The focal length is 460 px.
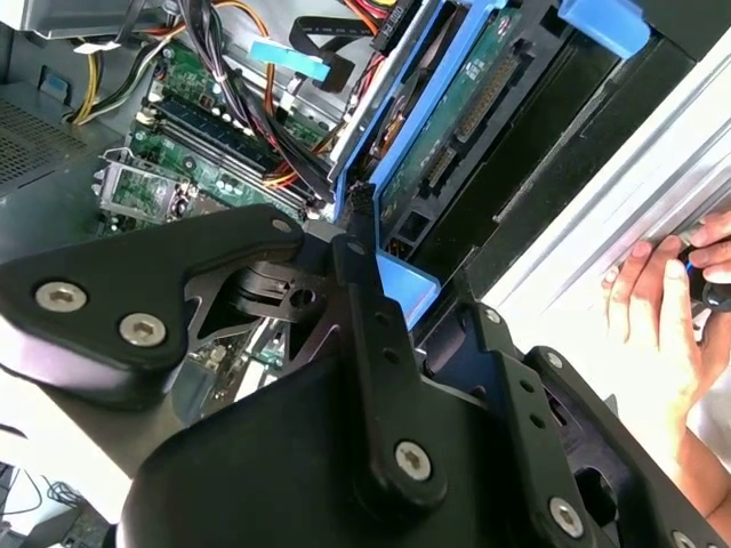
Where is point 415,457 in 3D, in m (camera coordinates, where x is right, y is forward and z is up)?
(0.007, 0.065, -0.027)

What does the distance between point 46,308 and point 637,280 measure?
0.432 metres

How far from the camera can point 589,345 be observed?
1.508 ft

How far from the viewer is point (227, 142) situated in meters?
0.338

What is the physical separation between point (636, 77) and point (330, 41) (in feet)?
0.622

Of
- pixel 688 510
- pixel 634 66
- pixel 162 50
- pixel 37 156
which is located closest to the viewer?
pixel 688 510

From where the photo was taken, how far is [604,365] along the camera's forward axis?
0.460m

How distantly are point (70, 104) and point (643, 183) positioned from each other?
0.480m

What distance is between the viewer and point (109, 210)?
40.8 centimetres

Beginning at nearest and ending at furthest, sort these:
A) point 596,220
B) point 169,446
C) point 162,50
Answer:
point 169,446 < point 162,50 < point 596,220

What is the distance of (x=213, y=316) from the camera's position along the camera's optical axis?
10.0cm

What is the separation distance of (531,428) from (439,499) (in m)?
0.028

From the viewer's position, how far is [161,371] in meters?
0.063

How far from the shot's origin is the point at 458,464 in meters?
0.074

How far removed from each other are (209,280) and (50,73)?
387 millimetres

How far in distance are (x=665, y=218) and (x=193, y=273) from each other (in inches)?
16.72

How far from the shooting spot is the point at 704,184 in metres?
0.370

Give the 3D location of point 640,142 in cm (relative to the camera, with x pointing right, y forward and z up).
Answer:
(22.0, 35.7, 10.3)

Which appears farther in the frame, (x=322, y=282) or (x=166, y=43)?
(x=166, y=43)

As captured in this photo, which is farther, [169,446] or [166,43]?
[166,43]

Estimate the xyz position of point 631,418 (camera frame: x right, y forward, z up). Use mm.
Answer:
(273, 458, -150)

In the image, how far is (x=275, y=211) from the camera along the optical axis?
0.111m

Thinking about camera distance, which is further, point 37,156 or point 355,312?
point 37,156
